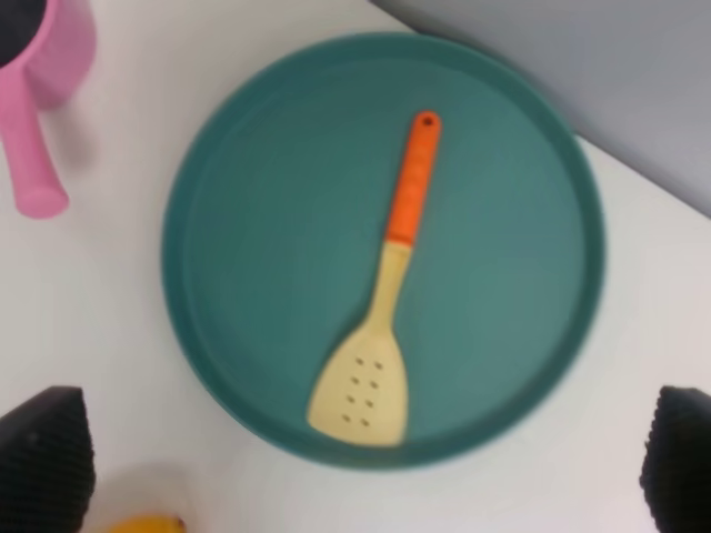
<question>hmm, the spatula... left of my hand or right?</question>
<answer>right</answer>
<question>Would you say the plate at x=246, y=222 is less than 20 centimetres from the gripper's fingertips?</question>
<answer>nope</answer>
<question>The spatula: how far in front of the fingers, along the direction the hand points?</question>
<answer>21.0 centimetres</answer>
